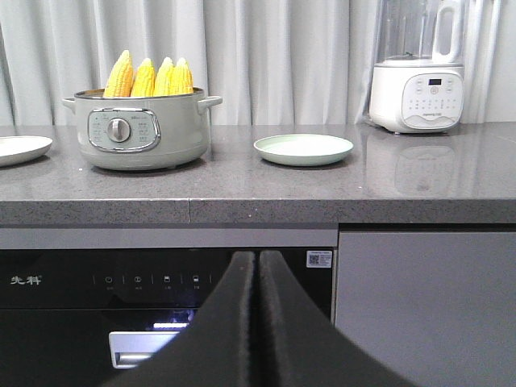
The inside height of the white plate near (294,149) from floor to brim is 1 in.
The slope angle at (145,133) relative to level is 85 deg.
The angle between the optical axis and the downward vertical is 70 deg.
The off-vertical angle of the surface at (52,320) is 0 deg.
